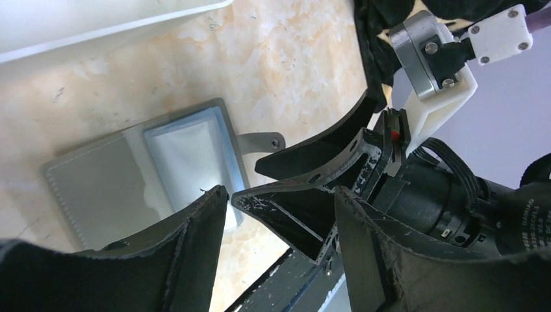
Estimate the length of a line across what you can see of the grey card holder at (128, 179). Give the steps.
Physical size ≈ 16.3 cm
Edges: (62, 210), (246, 134)
Size in pixels = √((246 − 62)² + (210 − 134)²) = 199 px
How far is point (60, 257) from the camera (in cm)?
4.1
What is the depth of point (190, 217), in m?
0.099
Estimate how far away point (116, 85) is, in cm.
19.7
